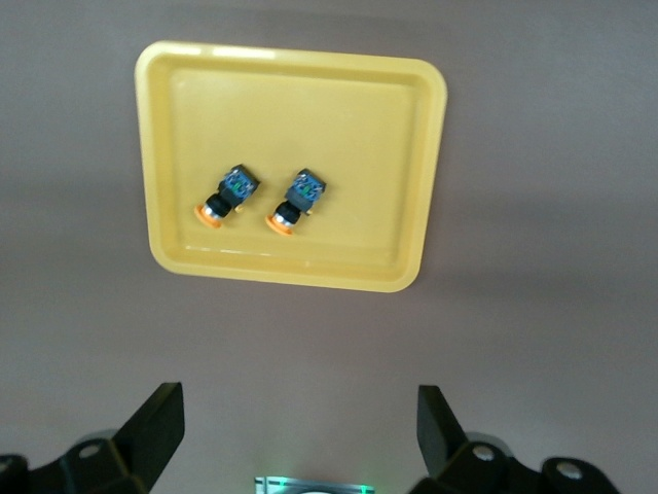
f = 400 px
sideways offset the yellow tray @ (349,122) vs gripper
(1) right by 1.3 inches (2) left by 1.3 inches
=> (1)
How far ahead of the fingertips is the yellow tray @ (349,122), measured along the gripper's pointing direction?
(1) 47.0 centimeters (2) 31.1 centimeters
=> (2)
